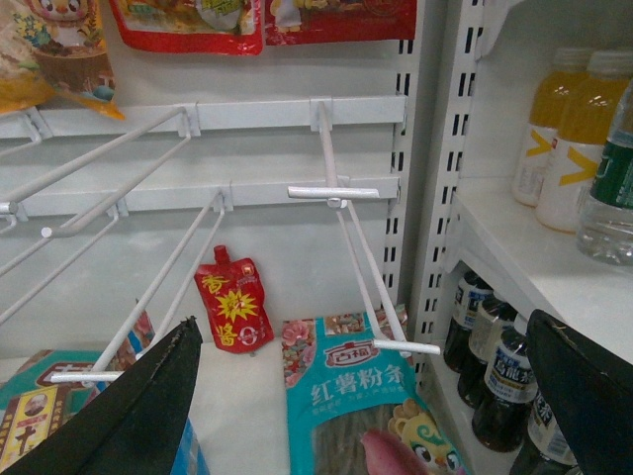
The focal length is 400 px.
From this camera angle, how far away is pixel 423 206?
598mm

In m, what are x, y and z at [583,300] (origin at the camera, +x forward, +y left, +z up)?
(0.346, -0.225, -0.045)

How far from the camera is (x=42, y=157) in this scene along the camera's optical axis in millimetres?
473

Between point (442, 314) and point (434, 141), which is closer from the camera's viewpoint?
point (434, 141)

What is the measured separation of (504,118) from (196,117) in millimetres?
379

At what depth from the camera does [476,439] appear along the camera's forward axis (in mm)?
542

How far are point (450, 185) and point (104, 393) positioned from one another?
0.542 meters

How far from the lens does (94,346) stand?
61.9cm

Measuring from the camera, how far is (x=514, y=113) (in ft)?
1.651

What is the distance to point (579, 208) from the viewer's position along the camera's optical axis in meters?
0.419

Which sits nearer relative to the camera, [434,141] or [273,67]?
[273,67]

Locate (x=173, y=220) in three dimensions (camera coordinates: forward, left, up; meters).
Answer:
(0.526, 0.200, 0.037)

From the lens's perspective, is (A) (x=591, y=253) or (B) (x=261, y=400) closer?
(A) (x=591, y=253)

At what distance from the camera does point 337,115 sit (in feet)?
1.513

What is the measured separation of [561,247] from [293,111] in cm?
32.8

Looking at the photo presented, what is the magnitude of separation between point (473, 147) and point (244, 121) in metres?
0.298

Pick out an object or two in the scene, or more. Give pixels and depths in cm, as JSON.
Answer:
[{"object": "teal packet", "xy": [356, 396], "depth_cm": 48.9}, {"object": "small red pouch", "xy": [234, 301], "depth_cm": 59.1}]

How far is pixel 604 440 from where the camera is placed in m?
0.077
